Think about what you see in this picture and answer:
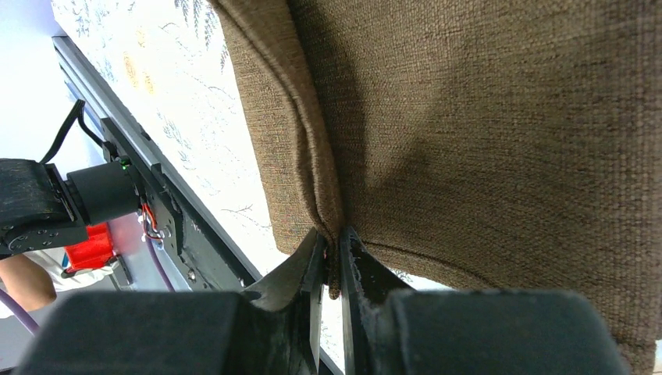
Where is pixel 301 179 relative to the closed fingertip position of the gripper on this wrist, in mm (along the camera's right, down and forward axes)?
(-13, -23, -9)

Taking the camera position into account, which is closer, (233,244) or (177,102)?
(177,102)

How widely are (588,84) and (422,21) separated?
0.152 ft

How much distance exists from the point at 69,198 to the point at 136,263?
34.9 cm

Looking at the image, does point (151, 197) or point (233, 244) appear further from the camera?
point (151, 197)

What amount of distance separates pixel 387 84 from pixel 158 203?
327 millimetres

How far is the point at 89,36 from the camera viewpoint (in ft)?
1.205

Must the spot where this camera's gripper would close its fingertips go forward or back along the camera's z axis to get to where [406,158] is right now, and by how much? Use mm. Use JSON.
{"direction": "back", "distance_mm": 31}

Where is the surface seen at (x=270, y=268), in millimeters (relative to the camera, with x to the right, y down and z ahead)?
(-45, 55, 241)

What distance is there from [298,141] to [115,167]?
328 millimetres

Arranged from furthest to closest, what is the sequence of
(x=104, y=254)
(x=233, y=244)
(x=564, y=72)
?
(x=104, y=254)
(x=233, y=244)
(x=564, y=72)

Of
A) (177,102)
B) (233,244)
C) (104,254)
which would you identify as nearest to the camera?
(177,102)

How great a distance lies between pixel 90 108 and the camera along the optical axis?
18.85 inches

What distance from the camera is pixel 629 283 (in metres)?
0.079

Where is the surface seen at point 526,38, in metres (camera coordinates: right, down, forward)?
(0.044, -0.035, 0.077)

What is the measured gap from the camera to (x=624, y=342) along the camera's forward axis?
8.4 cm

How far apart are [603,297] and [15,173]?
0.431 metres

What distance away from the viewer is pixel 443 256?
12.2 cm

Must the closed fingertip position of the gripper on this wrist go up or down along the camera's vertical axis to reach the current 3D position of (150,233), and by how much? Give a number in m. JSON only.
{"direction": "down", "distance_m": 0.036}

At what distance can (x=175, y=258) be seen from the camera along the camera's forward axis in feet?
1.289

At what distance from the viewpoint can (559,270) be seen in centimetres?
9.0

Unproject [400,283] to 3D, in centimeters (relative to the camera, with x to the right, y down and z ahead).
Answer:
(1.7, 2.3, 8.6)

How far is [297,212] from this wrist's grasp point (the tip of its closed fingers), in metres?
0.020

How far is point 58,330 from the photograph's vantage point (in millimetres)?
32

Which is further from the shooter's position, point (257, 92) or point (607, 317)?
point (257, 92)

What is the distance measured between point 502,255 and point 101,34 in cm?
41.1

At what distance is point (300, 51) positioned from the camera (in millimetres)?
122
